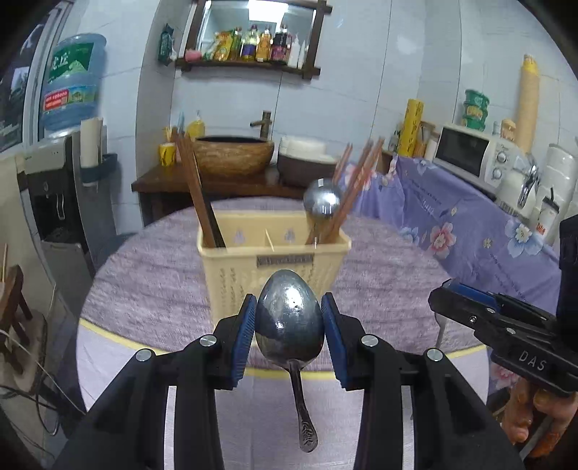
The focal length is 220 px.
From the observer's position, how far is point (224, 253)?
171 mm

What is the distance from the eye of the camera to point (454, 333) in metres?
0.298

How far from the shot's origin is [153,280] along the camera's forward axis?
320 mm

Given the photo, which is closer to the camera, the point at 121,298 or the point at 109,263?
the point at 121,298

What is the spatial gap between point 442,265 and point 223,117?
1.253 meters

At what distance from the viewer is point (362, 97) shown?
3.451 ft

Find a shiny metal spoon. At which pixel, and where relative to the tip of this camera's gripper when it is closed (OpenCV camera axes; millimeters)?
[290,318], offset (1, 3, -23)

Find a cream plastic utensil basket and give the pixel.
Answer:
(275, 264)

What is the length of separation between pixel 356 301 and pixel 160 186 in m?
0.782

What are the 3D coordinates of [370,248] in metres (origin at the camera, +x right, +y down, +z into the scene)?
(0.195, 0.013, 0.514)

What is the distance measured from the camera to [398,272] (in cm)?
44.6

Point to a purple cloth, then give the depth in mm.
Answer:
(155, 275), 330 mm

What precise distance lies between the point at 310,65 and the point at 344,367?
1.287m

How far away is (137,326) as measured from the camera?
0.240 m

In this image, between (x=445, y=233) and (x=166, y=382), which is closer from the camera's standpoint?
(x=166, y=382)

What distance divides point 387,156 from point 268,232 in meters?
1.242

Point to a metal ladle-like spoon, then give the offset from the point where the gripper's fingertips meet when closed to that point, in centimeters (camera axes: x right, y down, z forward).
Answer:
[322,199], offset (3.8, -8.4, 11.5)

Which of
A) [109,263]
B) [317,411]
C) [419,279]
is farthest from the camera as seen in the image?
[419,279]

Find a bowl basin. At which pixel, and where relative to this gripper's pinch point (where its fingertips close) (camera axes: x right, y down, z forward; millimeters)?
[233,156], offset (-207, -355, 626)

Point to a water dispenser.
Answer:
[72,90]

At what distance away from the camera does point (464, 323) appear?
0.334 feet

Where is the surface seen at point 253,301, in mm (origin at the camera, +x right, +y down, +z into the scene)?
(-20, 32, 118)

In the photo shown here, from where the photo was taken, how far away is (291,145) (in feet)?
2.430
